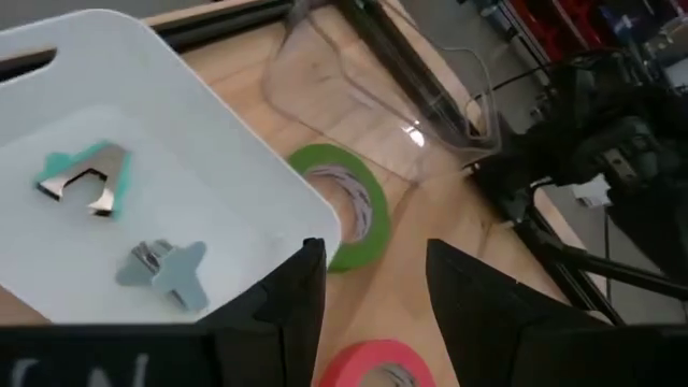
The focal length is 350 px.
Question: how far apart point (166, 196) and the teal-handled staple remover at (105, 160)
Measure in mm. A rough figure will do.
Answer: 43

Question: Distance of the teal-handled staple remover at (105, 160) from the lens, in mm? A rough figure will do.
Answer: 223

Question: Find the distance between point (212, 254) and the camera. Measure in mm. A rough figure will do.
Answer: 252

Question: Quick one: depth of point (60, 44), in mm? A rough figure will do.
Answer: 186

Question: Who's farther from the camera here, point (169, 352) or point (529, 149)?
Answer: point (529, 149)

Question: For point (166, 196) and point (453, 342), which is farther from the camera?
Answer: point (166, 196)

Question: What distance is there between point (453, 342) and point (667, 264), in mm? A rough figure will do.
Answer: 300

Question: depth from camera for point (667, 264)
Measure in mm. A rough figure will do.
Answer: 277

